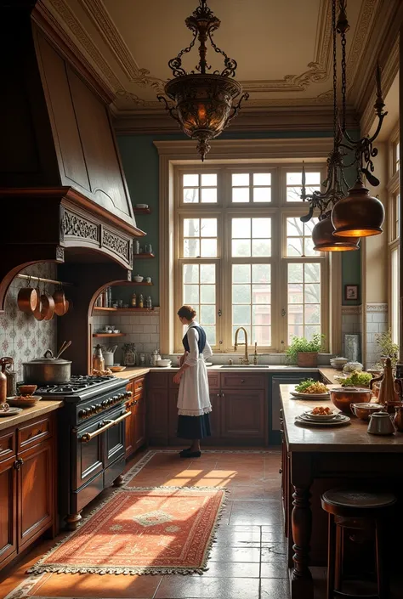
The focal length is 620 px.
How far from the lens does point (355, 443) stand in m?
3.16

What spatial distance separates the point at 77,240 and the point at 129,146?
3.79m

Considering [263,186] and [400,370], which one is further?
[263,186]

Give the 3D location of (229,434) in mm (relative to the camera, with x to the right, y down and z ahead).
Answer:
(351, 1668, 7629)

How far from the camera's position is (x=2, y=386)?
167 inches

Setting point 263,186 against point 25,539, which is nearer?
point 25,539

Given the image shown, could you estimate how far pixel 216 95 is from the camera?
3770 mm

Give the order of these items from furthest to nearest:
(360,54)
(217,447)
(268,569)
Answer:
(217,447) → (360,54) → (268,569)

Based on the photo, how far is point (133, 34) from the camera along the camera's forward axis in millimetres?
6059

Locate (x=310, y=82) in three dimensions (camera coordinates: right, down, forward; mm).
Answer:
(1279, -2538, 7238)

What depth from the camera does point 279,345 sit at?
8320 millimetres

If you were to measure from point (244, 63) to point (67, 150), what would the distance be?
2.74m

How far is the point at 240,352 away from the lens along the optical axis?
8297 mm

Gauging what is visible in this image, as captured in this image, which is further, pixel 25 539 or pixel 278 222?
pixel 278 222

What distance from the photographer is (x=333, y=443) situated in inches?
123

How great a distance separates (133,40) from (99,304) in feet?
9.86

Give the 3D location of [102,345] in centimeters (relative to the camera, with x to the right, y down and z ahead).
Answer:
(-126, 58, 788)

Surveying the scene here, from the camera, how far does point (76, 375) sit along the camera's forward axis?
6.16 meters

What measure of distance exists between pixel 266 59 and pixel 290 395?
3.71m

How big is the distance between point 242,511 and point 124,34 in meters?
4.58

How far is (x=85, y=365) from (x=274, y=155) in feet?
12.6

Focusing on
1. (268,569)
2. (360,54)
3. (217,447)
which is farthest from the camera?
(217,447)

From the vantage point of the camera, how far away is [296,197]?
847cm
